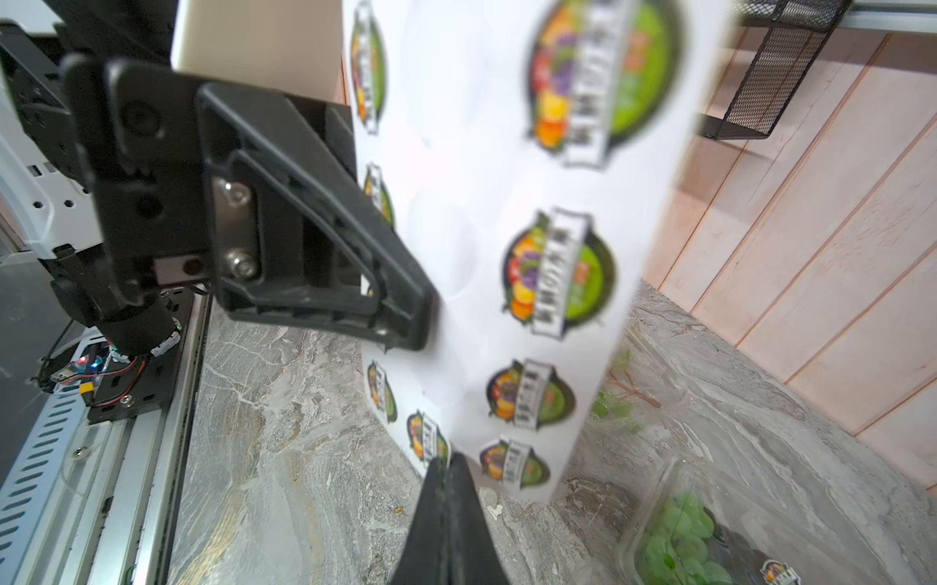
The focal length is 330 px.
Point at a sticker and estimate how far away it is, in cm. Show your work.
Location: (558, 271)
Endpoints: (518, 320), (593, 234)
Size in pixels = √((593 − 518)² + (320 − 234)²) = 114 px
Real size ≈ 2.3 cm
Distance = focal length × real size / size in pixels = 330 × 2.3 / 114 = 6.7 cm
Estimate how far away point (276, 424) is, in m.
0.357
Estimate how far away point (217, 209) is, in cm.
9.9
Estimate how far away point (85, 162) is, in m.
0.088
